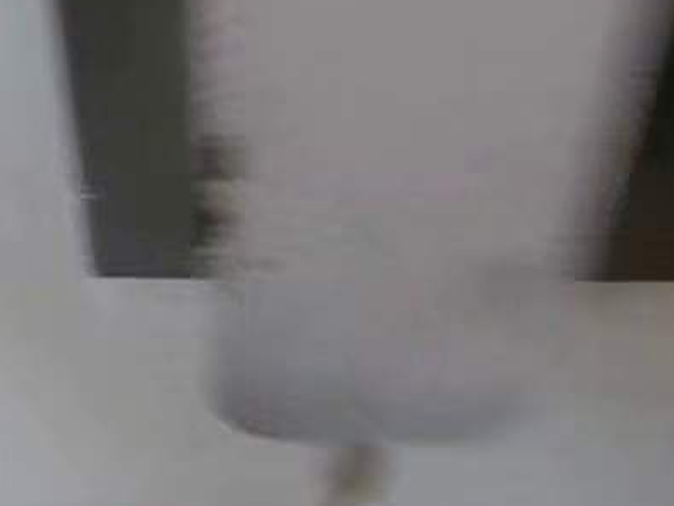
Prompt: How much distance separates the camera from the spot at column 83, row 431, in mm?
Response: 178 millimetres

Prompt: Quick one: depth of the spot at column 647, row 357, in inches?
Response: 6.9 inches

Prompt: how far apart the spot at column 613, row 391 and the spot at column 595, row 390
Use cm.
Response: 0.3 centimetres

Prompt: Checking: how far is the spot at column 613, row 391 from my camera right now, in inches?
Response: 7.1 inches

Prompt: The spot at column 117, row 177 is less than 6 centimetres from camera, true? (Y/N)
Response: N

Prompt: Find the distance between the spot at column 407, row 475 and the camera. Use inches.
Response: 7.4 inches

